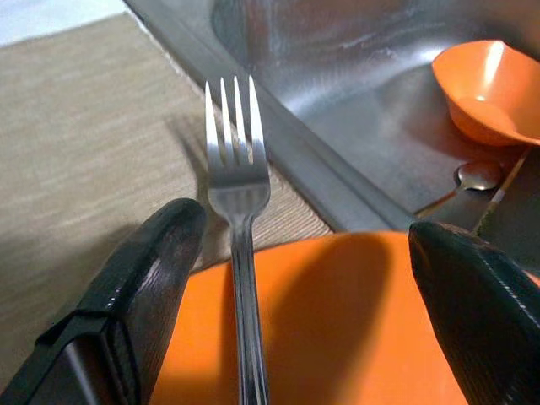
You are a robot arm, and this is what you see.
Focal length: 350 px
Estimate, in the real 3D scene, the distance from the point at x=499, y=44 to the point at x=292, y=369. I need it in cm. 55.5 cm.
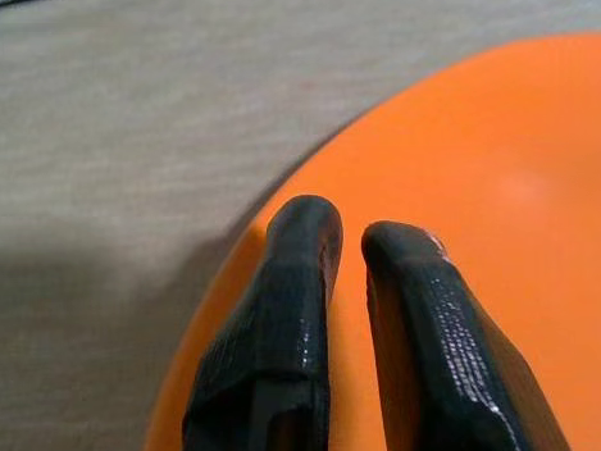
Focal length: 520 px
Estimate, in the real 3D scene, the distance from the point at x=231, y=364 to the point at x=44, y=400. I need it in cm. 9.7 cm.
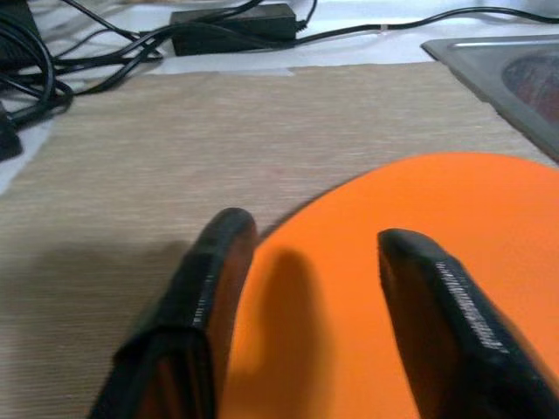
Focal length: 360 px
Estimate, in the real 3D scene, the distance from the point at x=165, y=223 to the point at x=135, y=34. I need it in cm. 31.1 cm.
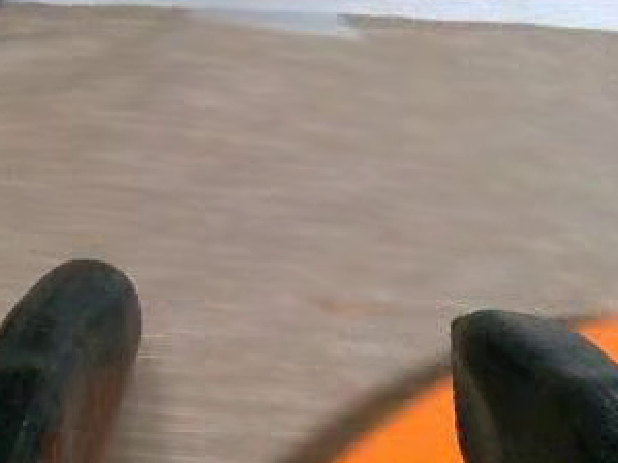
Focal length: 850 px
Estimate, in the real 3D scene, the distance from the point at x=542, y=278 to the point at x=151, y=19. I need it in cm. 19.9 cm.
